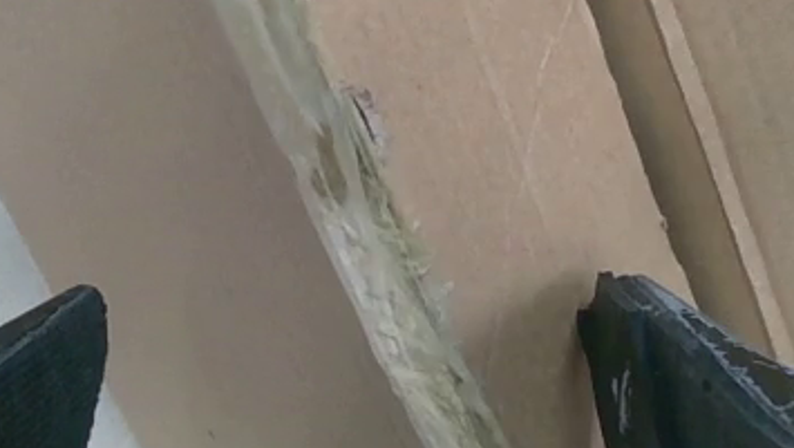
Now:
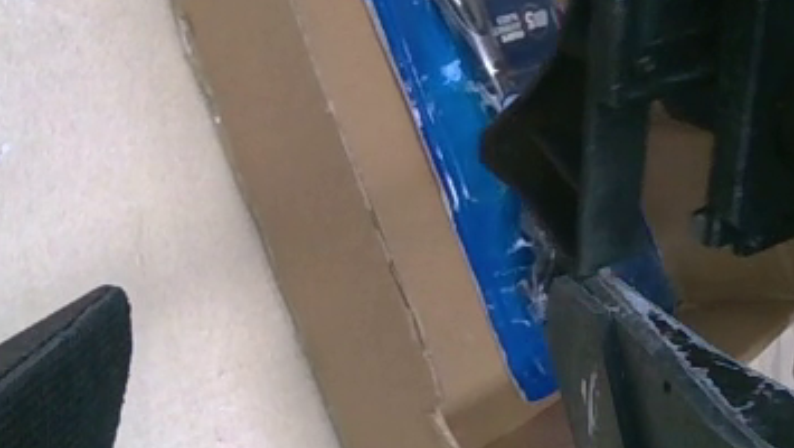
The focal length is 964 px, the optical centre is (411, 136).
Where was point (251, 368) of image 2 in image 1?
out of view
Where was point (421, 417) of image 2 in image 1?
out of view
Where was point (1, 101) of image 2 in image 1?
out of view
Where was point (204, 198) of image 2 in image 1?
out of view
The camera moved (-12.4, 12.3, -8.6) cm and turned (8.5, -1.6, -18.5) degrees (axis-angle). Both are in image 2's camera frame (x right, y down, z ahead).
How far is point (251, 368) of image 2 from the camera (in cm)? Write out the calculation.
In image 1: out of view, so can't triangulate
Estimated depth ≈ 30.4 cm
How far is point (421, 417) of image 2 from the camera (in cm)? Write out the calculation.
In image 1: out of view, so can't triangulate
Estimated depth ≈ 27.3 cm
